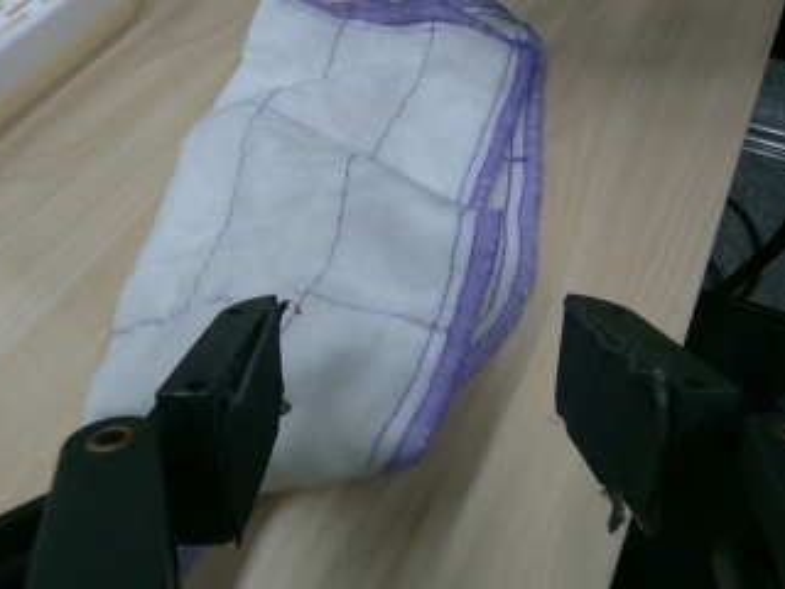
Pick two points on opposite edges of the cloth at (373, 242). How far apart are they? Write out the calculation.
True size ≈ 12.8 cm
Edges: (177, 169), (524, 299)
Apparent size = √((524 − 177)² + (299 − 169)²) = 371 px
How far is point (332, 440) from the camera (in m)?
0.123
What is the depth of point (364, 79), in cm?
22.4
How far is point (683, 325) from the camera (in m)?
0.167
